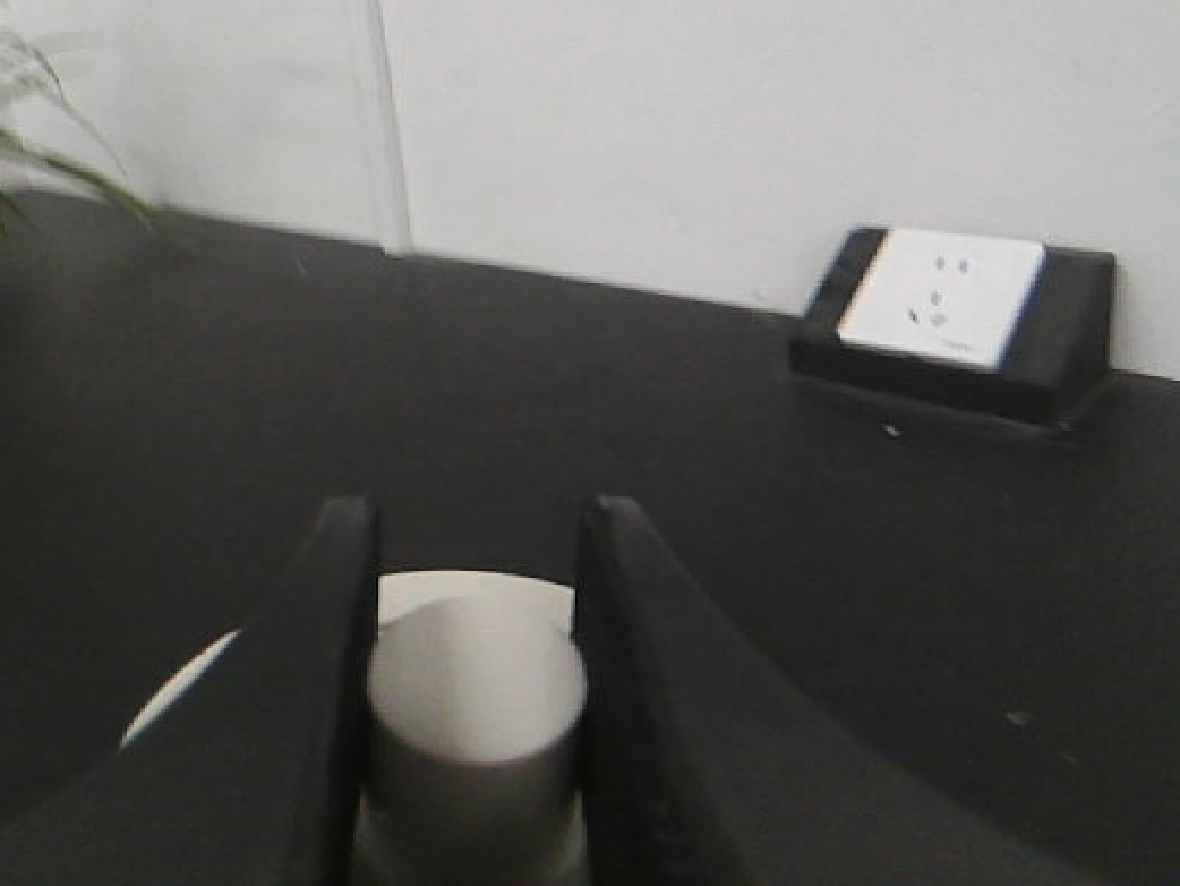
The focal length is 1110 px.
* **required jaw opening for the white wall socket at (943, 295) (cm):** 8.6
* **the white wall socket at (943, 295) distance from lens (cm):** 62.3
